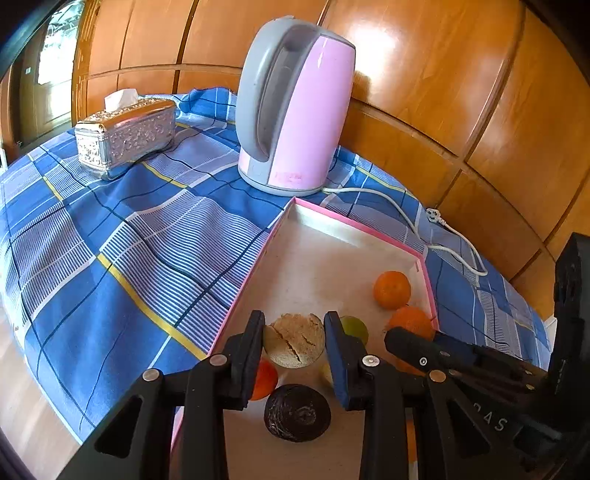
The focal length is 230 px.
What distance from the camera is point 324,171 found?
1.053 ft

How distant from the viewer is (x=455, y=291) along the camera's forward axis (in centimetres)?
29.6

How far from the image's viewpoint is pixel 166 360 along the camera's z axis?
129 mm

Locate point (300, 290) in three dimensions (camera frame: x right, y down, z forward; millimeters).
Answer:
(7, 31, 210)

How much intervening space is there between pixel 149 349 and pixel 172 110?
0.39 metres

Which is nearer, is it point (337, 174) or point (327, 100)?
point (327, 100)

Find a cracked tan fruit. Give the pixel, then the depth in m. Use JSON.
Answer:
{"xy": [295, 342], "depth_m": 0.108}

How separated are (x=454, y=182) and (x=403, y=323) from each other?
0.42m

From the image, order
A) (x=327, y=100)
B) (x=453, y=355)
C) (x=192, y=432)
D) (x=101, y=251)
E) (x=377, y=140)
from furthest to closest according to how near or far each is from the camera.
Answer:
(x=377, y=140) > (x=327, y=100) > (x=101, y=251) > (x=453, y=355) > (x=192, y=432)

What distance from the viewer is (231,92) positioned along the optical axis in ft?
1.41

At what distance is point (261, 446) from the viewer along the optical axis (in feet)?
0.36

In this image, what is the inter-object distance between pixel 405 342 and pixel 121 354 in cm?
19.6

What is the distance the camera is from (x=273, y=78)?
0.20 m

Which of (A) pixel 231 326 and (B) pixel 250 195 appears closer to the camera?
(A) pixel 231 326

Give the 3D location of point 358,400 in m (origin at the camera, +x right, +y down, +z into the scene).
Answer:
(0.022, 0.049, 0.064)

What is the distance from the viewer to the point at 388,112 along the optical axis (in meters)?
0.36

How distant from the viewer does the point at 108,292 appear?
141mm

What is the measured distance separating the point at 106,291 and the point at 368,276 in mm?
268
